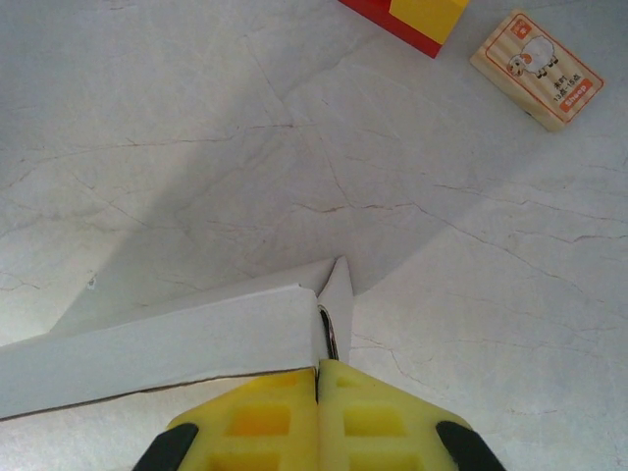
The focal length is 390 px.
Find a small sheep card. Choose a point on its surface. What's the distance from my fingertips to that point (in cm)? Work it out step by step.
Where the fingertips would meet: pixel (315, 382), depth ~ 9.3 cm
Small sheep card: pixel (520, 58), depth ~ 19.3 cm
Ahead = object depth - fingertip depth = 19.3 - 9.3 = 10.0 cm
Right of the fingertips ~ 10.5 cm
Down from the fingertips ~ -12.5 cm
Distance = sqrt(ahead**2 + right**2 + down**2) = sqrt(10.0**2 + 10.5**2 + (-12.5)**2) = 19.1 cm
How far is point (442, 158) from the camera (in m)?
0.21
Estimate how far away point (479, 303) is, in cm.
22.0
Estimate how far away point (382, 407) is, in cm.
7.0
